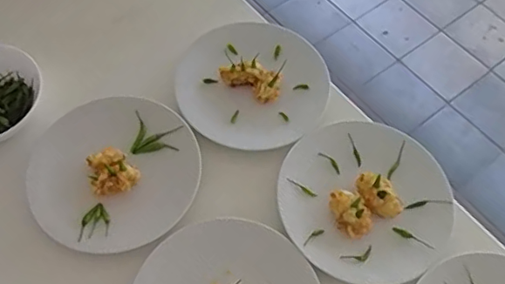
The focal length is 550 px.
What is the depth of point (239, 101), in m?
0.714
